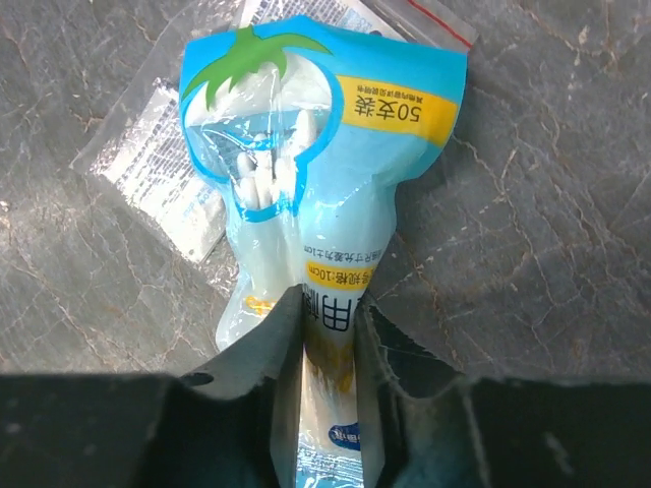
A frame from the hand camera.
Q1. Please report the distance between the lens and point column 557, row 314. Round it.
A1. I'd estimate 6 inches.

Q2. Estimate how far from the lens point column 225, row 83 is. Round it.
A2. It's roughly 5 inches from the lens.

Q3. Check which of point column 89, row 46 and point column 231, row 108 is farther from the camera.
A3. My answer is point column 89, row 46.

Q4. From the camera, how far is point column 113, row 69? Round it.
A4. 7 inches.

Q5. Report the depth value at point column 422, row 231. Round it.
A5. Roughly 6 inches from the viewpoint.

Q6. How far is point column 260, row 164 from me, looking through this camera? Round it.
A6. Close to 5 inches.

